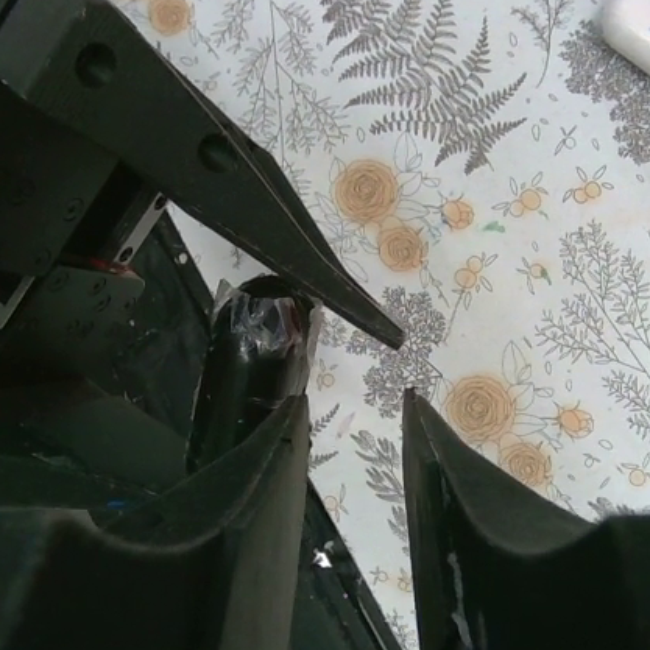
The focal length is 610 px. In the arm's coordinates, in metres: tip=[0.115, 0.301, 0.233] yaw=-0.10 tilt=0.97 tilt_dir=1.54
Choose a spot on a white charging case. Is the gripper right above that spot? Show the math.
White charging case: at (649, 25)
Spot straight below the gripper: (396, 397)
Error right in the picture ≈ 0.144 m
Error up in the picture ≈ 0.208 m
Picture right, in the arm's axes = (cos(yaw), sin(yaw)) = (cos(-0.10), sin(-0.10)) = (0.995, -0.100)
Picture up, in the arm's axes = (-sin(yaw), cos(yaw)) = (0.100, 0.995)
Move = error right × picture right + error up × picture up = 0.144 × (0.995, -0.100) + 0.208 × (0.100, 0.995) = (0.164, 0.193) m
New position = tip + move = (0.115, 0.301) + (0.164, 0.193) = (0.279, 0.494) m
Length of the move = √(0.164² + 0.193²) = 0.253 m
Lined up (within 0.02 m)? 0.253 ≥ 0.02, so no
